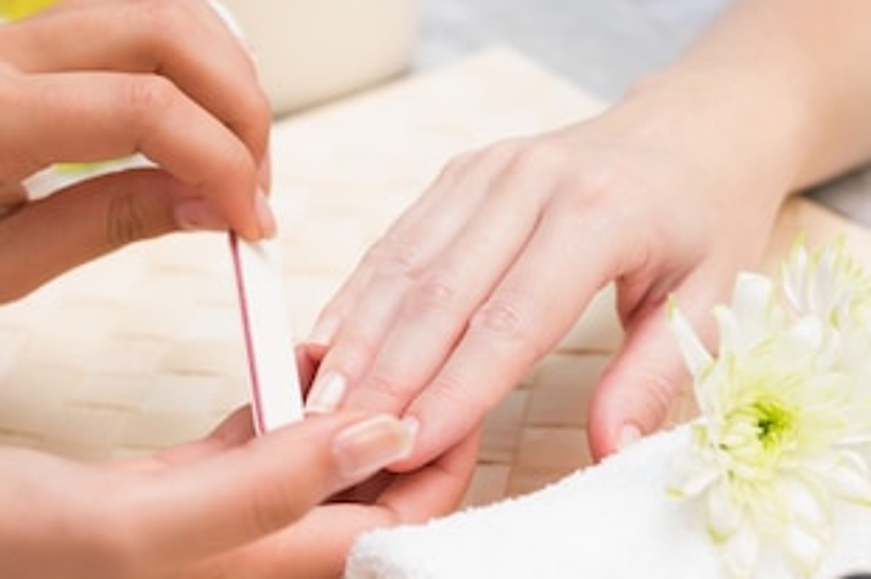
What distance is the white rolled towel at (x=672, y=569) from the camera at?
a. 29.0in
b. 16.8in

a.

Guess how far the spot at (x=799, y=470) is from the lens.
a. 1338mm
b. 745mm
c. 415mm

b.

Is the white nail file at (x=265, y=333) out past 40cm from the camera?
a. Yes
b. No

a.

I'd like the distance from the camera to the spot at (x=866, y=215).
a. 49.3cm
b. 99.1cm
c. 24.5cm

b.

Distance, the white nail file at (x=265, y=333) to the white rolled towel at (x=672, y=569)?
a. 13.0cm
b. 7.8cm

a.

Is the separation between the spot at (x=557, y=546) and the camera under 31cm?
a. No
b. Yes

a.

